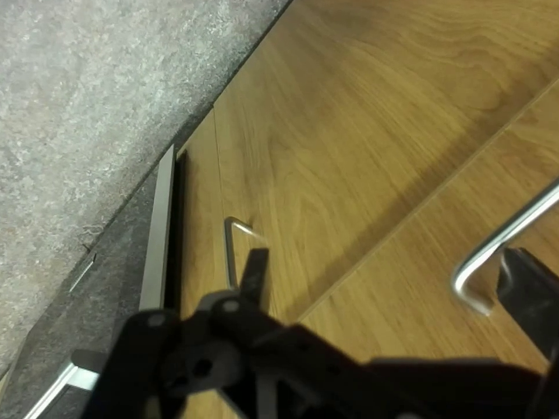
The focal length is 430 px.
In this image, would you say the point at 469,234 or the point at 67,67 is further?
the point at 67,67

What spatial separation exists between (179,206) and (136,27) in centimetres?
39.9

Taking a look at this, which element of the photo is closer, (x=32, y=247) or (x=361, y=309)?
(x=361, y=309)

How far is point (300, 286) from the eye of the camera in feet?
0.979

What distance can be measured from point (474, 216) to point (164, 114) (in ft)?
2.638

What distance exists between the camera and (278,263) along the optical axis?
336 mm

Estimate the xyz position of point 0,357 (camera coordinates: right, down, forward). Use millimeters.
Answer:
(-762, 406, 1205)

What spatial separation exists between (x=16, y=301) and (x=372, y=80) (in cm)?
111.1

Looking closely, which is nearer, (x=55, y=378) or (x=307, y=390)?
(x=307, y=390)

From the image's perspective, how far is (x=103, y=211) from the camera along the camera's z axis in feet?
3.327

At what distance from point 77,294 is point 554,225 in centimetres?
81.3

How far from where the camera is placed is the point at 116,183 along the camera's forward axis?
3.214ft

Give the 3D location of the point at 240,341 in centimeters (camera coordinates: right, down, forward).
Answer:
(-0.9, 3.1, 10.2)

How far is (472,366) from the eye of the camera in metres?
0.093

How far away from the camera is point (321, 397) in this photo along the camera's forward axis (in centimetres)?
7.9

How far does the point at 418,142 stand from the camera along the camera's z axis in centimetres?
27.2

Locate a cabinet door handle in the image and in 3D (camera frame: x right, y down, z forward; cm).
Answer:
(230,249), at (-4.0, 3.4, 35.6)

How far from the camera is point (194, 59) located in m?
0.856
